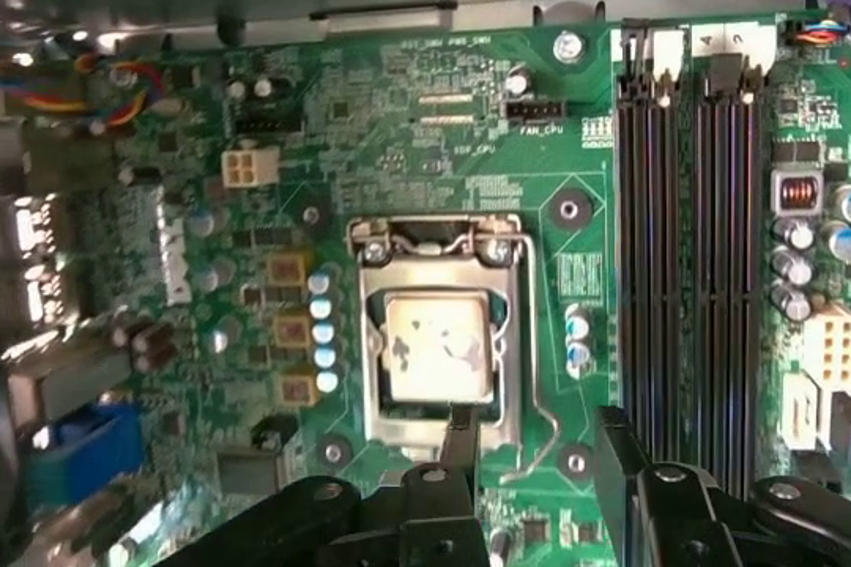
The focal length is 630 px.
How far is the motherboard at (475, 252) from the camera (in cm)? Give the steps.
True span ≈ 14.7 cm
Opposite edges: (465, 33), (489, 540)
Apparent span = √((489 - 465)² + (540 - 33)²) = 508 px
Distance = focal length · true span / apparent span = 630 · 14.7 / 508 = 18.2 cm
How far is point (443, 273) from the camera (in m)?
0.169
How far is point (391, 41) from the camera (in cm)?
16.8
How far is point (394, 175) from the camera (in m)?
0.173
